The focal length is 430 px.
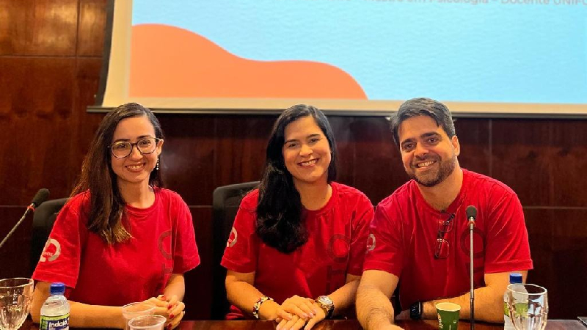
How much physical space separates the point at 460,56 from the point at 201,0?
1.52 meters

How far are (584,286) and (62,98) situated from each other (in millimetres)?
3275

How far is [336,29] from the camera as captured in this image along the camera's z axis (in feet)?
8.13

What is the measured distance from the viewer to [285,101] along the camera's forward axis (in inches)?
98.0

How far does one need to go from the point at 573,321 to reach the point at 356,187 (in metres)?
1.38

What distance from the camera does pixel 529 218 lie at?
2551mm

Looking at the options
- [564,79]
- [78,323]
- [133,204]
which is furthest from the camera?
[564,79]

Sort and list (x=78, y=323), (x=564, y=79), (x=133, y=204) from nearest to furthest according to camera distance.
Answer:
(x=78, y=323), (x=133, y=204), (x=564, y=79)

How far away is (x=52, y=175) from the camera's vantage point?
2.54m

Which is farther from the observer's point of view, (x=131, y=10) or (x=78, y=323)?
(x=131, y=10)

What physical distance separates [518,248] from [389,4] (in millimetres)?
1566

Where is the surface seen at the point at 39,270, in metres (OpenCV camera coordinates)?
(-0.81, 0.34, 1.38)

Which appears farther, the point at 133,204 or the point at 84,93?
the point at 84,93

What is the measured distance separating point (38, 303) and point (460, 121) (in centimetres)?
224

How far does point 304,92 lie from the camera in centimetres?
249

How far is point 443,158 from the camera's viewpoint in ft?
5.29

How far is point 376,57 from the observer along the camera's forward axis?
97.5 inches

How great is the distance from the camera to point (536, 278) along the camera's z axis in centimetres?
255

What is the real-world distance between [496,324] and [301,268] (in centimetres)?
71

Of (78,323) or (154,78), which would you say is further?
(154,78)

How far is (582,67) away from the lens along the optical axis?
2453 millimetres

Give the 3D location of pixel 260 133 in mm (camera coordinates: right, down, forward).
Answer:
(-192, -188, 2543)

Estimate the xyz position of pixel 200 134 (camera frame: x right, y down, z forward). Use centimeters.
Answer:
(-55, -18, 255)
